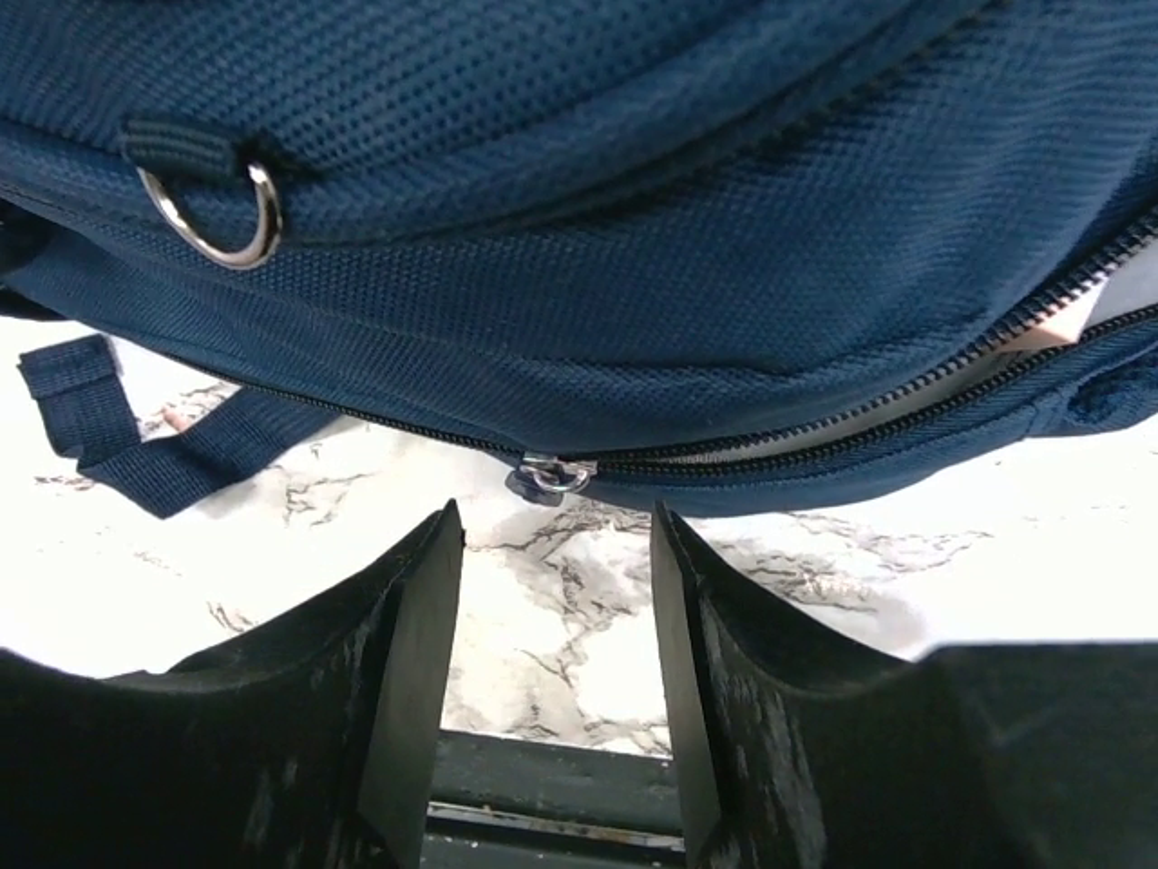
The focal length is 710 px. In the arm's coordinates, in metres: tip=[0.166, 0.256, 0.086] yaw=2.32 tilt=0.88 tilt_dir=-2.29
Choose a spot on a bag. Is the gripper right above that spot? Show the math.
Bag: pixel (717, 257)
Where the gripper would land: (592, 501)
Gap right in the image ≈ 0.030 m
Gap up in the image ≈ 0.044 m
Image right, in the arm's axes = (cos(yaw), sin(yaw)) = (cos(2.32), sin(2.32)) = (-0.681, 0.732)
Image up, in the arm's axes = (-sin(yaw), cos(yaw)) = (-0.732, -0.681)
Move = gap right × image right + gap up × image up = 0.030 × (-0.681, 0.732) + 0.044 × (-0.732, -0.681) = (-0.053, -0.008) m
Target = tip + move = (0.166, 0.256) + (-0.053, -0.008) = (0.113, 0.248) m
Distance to move = √((-0.053)² + (-0.008)²) = 0.054 m
Lined up (within 0.02 m)? 0.054 ≥ 0.02, so no
